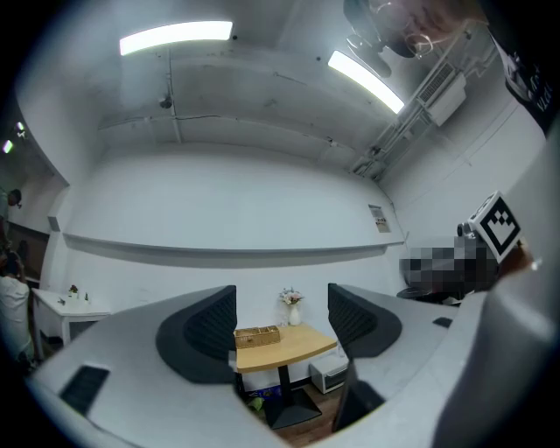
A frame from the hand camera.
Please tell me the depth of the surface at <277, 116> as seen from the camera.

Around 64.0 in.

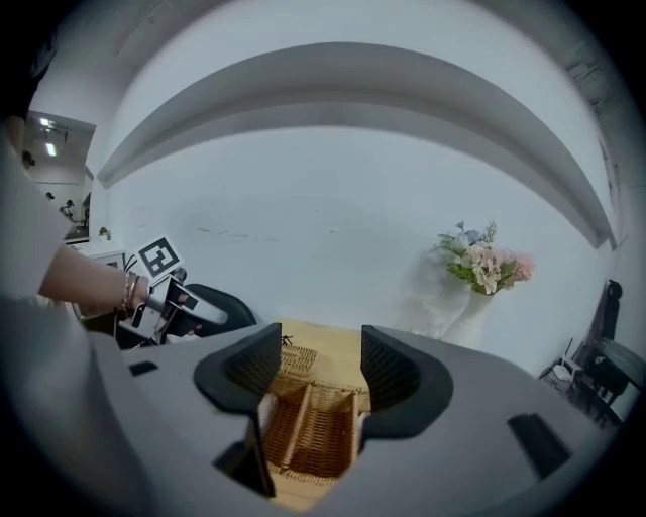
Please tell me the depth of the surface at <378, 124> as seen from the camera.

Around 13.0 in.

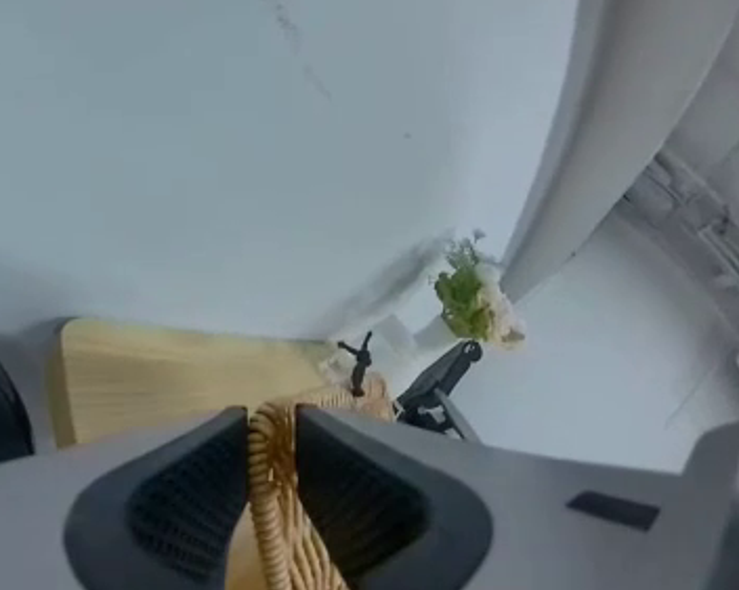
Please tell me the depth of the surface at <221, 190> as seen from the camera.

Around 7.0 in.

